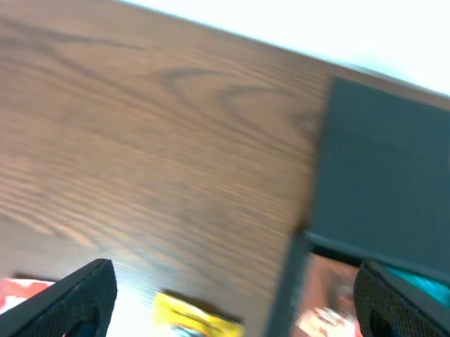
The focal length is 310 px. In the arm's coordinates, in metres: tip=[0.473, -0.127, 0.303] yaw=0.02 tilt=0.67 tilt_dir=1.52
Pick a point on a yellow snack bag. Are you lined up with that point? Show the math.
Yellow snack bag: pixel (181, 321)
Going straight down, the gripper lands at: (216, 244)
Offset right in the image ≈ -0.041 m
Offset up in the image ≈ -0.089 m
Image right, in the arm's axes = (cos(yaw), sin(yaw)) = (cos(0.02), sin(0.02)) = (1.000, 0.020)
Image up, in the arm's axes = (-sin(yaw), cos(yaw)) = (-0.020, 1.000)
Move = offset right × image right + offset up × image up = -0.041 × (1.000, 0.020) + (-0.089) × (-0.020, 1.000) = (-0.039, -0.090) m
Goal = tip + move = (0.473, -0.127) + (-0.039, -0.090) = (0.434, -0.217) m
Length of the move = √((-0.039)² + (-0.090)²) = 0.098 m
Lined up (within 0.02 m)? 0.098 ≥ 0.02, so no
